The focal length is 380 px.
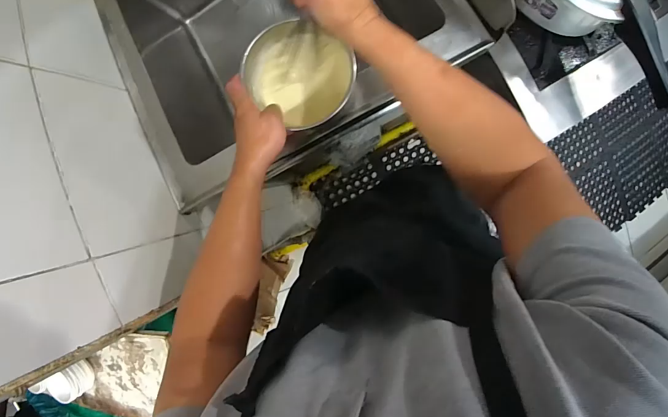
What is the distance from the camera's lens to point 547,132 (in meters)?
0.557

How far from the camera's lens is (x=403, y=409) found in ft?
0.638

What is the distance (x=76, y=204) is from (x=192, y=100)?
0.519 m

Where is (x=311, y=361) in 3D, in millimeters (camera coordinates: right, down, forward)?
(-13, 117, 275)

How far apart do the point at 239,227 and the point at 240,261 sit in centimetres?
4.2

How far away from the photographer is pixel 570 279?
208 millimetres

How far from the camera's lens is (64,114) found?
1.386 ft

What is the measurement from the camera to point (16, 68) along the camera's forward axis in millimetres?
351

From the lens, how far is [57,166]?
1.253ft

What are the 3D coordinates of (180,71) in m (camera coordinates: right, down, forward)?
(-0.380, -0.352, 0.862)

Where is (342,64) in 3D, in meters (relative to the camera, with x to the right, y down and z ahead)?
(0.018, -0.209, 0.526)

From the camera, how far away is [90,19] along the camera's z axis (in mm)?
561

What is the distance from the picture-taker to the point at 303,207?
1.300 meters

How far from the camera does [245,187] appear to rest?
0.452 meters

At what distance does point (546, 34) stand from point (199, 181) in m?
0.664

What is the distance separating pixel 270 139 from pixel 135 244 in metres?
0.243

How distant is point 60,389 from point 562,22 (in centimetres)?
104.7
